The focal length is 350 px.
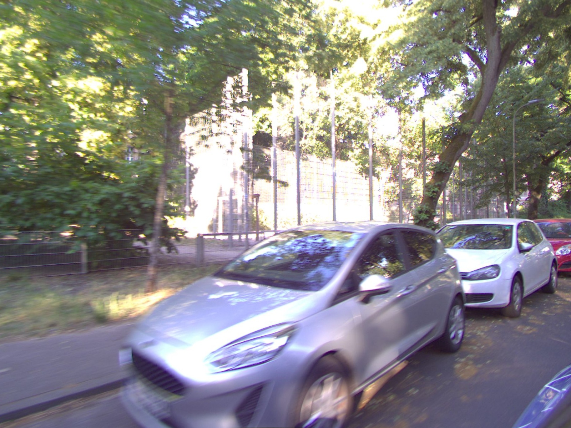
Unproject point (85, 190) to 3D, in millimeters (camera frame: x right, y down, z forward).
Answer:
(-4499, -502, 7784)

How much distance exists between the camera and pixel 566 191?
43.0 meters

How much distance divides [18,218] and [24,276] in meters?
2.67

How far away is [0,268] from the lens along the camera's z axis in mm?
6292

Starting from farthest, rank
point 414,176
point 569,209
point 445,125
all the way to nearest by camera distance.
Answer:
point 569,209
point 414,176
point 445,125

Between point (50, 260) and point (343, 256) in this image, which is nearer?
point (343, 256)

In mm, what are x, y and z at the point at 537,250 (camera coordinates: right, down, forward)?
(4358, 613, 6334)

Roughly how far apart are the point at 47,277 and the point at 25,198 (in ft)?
6.27

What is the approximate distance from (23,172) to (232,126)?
4461mm

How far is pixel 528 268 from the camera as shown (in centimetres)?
580

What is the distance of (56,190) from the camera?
6813 millimetres

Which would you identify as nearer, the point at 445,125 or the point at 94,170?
the point at 94,170

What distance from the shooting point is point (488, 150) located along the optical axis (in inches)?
808

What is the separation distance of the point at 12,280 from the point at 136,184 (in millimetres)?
2816

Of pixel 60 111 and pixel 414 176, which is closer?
pixel 60 111

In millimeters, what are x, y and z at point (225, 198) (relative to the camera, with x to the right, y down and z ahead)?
(-2315, -573, 13375)

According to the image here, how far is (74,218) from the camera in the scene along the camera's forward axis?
22.5ft

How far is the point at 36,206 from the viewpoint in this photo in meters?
7.98

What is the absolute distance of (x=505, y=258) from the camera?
5.50 m

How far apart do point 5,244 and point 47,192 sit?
1783 mm

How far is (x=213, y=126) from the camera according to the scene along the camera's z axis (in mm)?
6634

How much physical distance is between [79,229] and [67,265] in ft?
3.90

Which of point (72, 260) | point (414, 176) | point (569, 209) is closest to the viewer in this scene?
point (72, 260)
